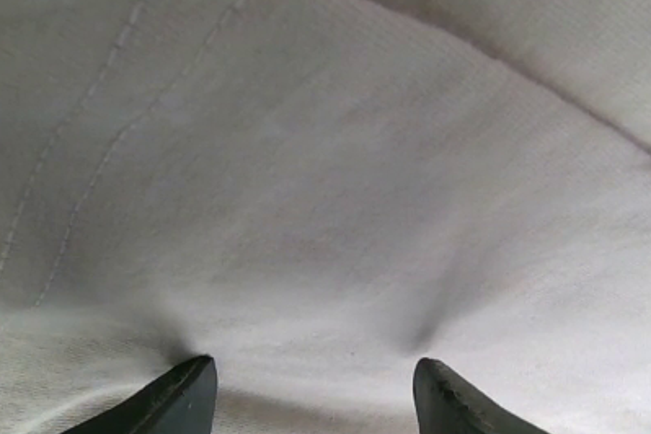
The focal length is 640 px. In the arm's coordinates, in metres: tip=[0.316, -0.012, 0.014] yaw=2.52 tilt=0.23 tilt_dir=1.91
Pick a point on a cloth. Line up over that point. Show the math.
Cloth: pixel (320, 139)
Going straight down, the gripper lands at: (308, 362)
Gap right in the picture ≈ 0.002 m
Gap up in the picture ≈ 0.069 m
Picture right, in the arm's axes = (cos(yaw), sin(yaw)) = (cos(2.52), sin(2.52)) = (-0.813, 0.582)
Picture up, in the arm's axes = (-sin(yaw), cos(yaw)) = (-0.582, -0.813)
Move = gap right × picture right + gap up × picture up = 0.002 × (-0.813, 0.582) + 0.069 × (-0.582, -0.813) = (-0.042, -0.055) m
Target = tip + move = (0.316, -0.012) + (-0.042, -0.055) = (0.274, -0.067) m
Length of the move = √((-0.042)² + (-0.055)²) = 0.069 m
Lined up to begin with (within 0.02 m)? 0.069 ≥ 0.02, so no
